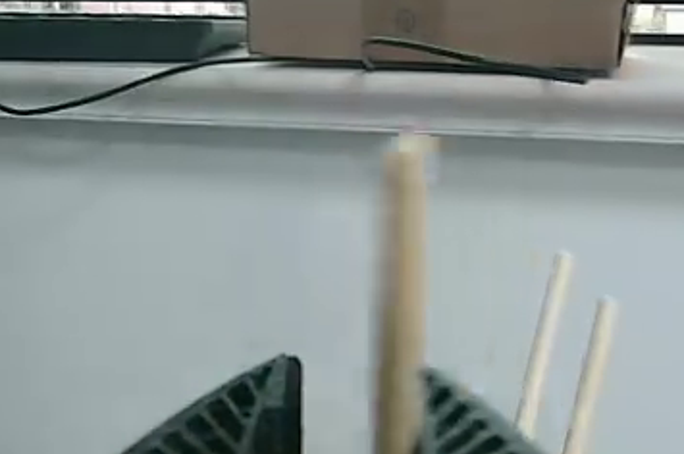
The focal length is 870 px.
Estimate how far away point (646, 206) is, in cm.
43.2
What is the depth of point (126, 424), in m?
0.542
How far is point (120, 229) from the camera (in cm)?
50.4
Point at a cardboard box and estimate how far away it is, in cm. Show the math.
Position in the image: (434, 8)
Edges: (247, 13), (629, 13)
Size in the image = 629 − 247 = 382 px
True size ≈ 17.8 cm
Distance from the camera = focal length × true size ÷ size in the image = 870 × 17.8 ÷ 382 = 40.5 cm
